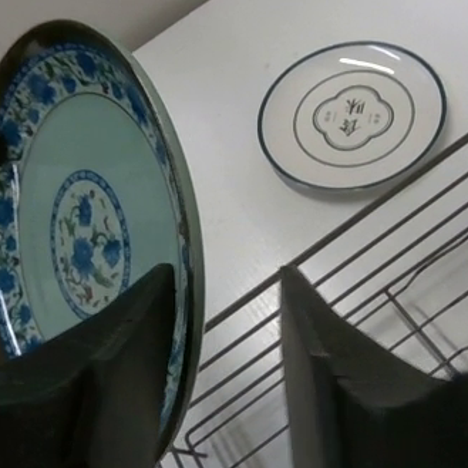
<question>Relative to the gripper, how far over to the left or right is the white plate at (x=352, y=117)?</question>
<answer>Right 10.6 centimeters</answer>
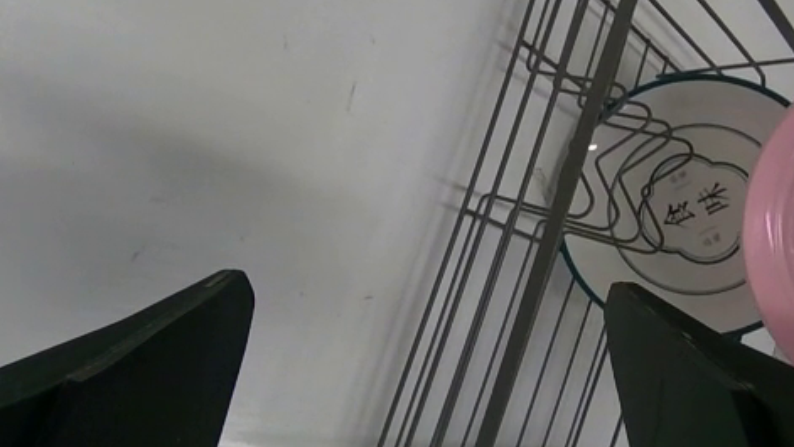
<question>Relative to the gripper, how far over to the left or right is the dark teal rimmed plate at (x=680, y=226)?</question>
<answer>Right 15.8 centimeters</answer>
